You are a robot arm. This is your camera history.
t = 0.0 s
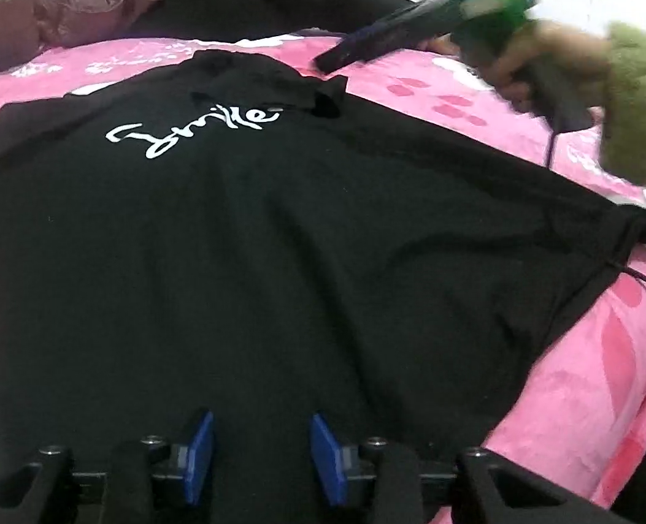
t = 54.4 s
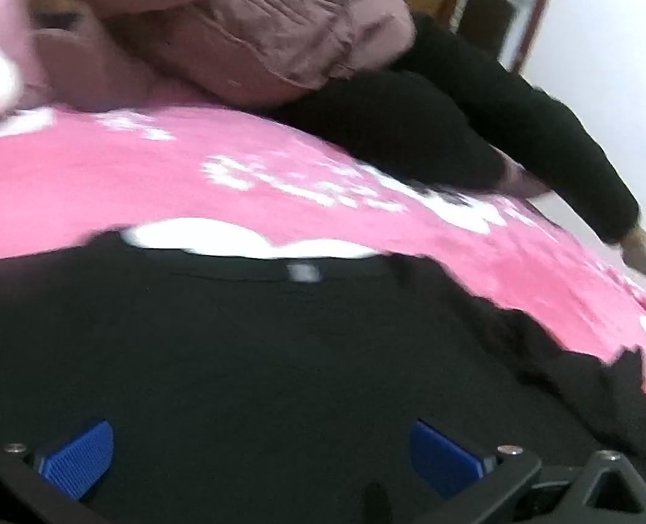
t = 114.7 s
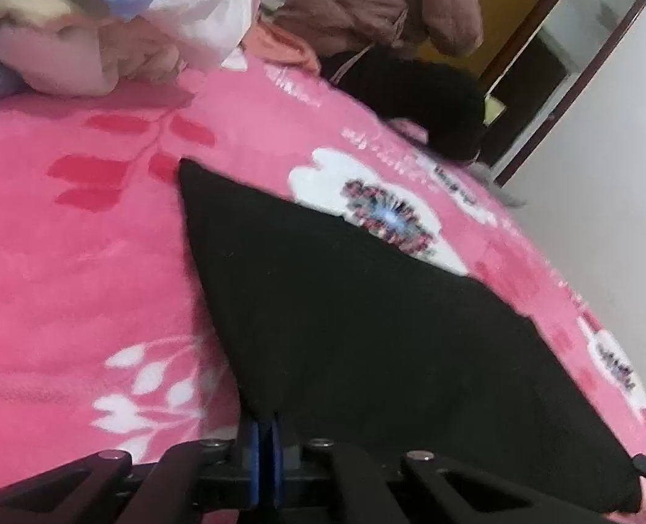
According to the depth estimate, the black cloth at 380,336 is 283 millimeters from the camera.
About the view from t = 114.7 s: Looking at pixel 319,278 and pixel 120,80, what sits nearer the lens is pixel 319,278.
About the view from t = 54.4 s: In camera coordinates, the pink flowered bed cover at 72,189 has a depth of 272 millimeters.
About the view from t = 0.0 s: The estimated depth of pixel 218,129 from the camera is 363 millimeters.
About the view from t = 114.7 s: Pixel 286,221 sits 314 millimeters from the camera.
